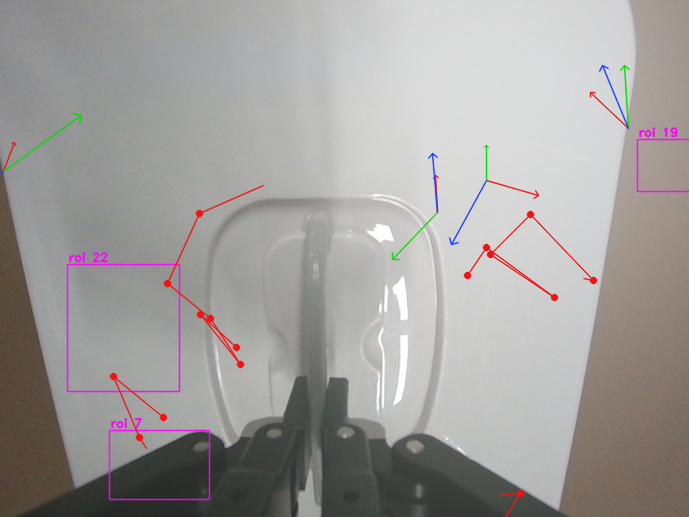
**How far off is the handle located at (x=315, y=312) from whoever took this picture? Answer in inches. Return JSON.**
{"result_in": 7.0}

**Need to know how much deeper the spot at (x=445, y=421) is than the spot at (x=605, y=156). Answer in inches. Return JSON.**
{"result_in": 1.5}

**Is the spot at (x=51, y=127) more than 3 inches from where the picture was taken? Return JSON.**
{"result": true}

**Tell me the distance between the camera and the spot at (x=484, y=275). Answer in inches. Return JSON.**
{"result_in": 8.4}

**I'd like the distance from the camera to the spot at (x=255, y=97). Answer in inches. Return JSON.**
{"result_in": 7.3}

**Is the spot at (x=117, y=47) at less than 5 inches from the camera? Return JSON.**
{"result": false}

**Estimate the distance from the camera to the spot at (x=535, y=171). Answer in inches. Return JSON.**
{"result_in": 7.7}

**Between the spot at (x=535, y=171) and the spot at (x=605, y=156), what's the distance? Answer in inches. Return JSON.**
{"result_in": 1.4}

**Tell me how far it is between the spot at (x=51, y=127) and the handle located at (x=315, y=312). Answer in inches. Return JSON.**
{"result_in": 5.7}

